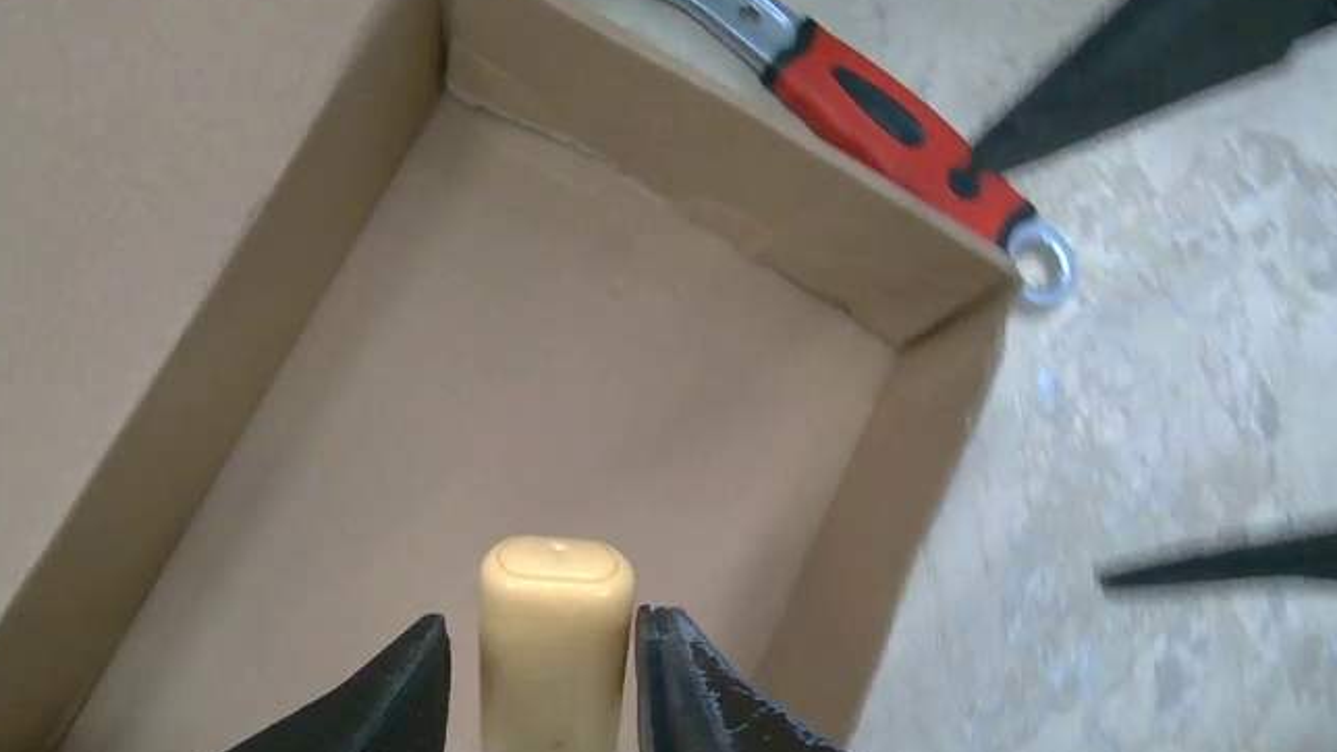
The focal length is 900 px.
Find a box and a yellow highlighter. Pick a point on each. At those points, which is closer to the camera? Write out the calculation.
Box: pixel (262, 281), depth ~ 23.6 cm
Yellow highlighter: pixel (555, 582), depth ~ 13.3 cm
Comparison: 13.3 < 23.6
Closer: yellow highlighter
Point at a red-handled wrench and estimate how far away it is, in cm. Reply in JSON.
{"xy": [856, 104], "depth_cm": 30.9}
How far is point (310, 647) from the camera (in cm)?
26.1
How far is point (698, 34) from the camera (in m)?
0.316
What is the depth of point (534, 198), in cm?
29.5
